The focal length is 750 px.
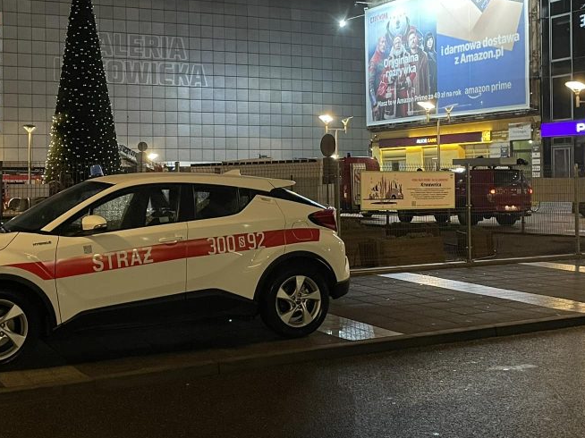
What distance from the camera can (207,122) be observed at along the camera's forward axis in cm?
6623

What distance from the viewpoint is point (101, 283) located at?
711cm

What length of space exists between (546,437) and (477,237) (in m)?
10.3

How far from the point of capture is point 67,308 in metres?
7.00

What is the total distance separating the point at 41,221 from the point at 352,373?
3.33m

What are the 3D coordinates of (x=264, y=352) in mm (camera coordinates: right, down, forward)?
(-279, 1315, 7486)

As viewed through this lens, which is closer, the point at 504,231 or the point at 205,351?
the point at 205,351

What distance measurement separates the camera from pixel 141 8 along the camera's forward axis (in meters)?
63.5

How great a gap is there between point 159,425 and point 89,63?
63.4ft

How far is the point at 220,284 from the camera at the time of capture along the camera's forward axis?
768cm

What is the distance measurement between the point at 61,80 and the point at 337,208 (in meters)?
13.4

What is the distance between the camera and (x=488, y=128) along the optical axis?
185 feet

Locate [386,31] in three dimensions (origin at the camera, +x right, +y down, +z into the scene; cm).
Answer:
(789, -1566, 6219)

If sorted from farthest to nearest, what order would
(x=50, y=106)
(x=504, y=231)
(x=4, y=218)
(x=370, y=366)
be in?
(x=50, y=106) > (x=504, y=231) > (x=4, y=218) > (x=370, y=366)

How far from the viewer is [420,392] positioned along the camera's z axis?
20.8ft

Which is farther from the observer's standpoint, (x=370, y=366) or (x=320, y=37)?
(x=320, y=37)

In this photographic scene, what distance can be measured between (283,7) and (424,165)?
21101 mm

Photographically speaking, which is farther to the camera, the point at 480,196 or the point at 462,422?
the point at 480,196

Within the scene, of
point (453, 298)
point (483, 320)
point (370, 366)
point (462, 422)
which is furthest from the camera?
point (453, 298)

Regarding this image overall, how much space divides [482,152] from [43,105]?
116ft

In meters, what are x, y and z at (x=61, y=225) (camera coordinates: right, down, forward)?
(-2.19, 0.06, 7.10)

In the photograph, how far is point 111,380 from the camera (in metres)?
6.59

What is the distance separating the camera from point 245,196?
26.5 feet
